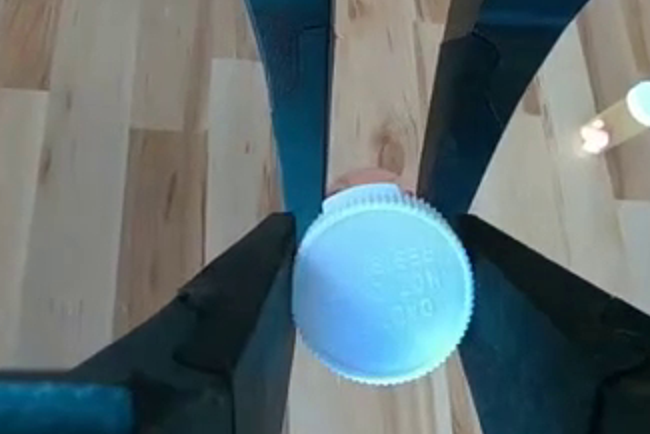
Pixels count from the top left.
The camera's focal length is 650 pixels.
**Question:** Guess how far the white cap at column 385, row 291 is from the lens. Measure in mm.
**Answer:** 91

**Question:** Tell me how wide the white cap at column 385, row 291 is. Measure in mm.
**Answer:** 26

